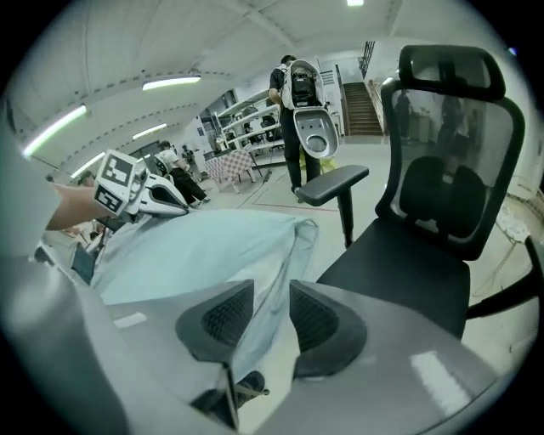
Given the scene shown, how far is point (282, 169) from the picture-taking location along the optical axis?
2937 millimetres

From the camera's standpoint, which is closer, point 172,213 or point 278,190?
point 172,213

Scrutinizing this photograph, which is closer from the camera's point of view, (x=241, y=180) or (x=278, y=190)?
(x=278, y=190)

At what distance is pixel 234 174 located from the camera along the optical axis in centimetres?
229.8

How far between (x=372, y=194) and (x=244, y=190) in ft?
7.121

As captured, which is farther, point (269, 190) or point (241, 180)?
point (241, 180)

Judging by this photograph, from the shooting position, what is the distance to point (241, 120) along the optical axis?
279.1 centimetres

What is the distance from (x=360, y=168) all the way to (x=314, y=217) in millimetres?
1055

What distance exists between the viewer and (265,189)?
2.248m

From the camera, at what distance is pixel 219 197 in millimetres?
2644

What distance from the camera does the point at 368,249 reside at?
391mm

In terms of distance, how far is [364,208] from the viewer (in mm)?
1200

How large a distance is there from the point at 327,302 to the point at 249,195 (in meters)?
2.261

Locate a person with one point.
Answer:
(276, 81)

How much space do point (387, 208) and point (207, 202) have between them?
9.589 feet

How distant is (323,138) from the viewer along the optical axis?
0.908 metres

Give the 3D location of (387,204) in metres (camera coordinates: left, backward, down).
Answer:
(-0.472, -0.420, -0.056)

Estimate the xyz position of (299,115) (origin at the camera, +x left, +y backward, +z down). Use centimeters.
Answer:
(-21.3, -82.6, -79.0)
